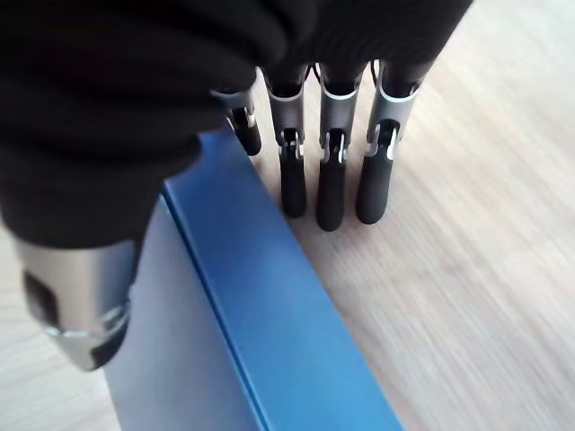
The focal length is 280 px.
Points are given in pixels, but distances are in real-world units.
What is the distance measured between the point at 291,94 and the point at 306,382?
0.129m

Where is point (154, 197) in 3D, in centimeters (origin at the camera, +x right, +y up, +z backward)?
(-2.8, 0.7, -6.8)

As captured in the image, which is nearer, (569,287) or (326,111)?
(326,111)

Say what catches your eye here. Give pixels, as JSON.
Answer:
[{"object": "light wooden shelf", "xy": [476, 251]}, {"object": "blue folder", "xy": [269, 305]}]

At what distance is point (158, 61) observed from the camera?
4.8 cm

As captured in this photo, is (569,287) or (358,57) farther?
(569,287)

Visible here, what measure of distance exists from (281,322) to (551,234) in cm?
22.1

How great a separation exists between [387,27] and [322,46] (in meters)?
0.017

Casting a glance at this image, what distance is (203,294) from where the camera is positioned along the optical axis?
10.8 centimetres

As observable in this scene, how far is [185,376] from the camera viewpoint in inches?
4.96

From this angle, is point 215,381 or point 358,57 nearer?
point 358,57

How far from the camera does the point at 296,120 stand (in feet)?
0.503

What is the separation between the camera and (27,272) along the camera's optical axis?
2.74 inches

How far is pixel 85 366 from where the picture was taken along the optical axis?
0.089 meters

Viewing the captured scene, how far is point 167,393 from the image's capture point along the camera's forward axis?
0.141m

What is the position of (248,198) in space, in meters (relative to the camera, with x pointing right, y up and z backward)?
(-0.011, 0.014, -0.126)

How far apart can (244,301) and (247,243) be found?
0.023 metres

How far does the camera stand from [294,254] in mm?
119
